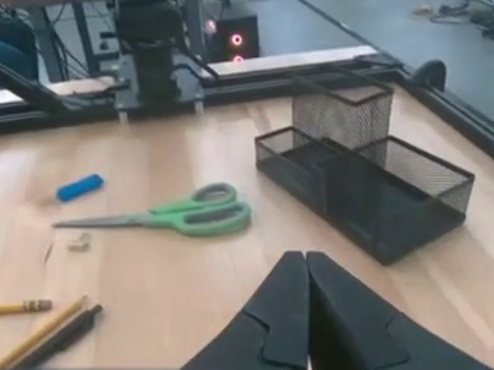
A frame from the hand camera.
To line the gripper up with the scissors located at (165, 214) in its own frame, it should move 0.109 m left and 0.121 m down.
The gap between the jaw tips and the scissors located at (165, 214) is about 0.368 m.
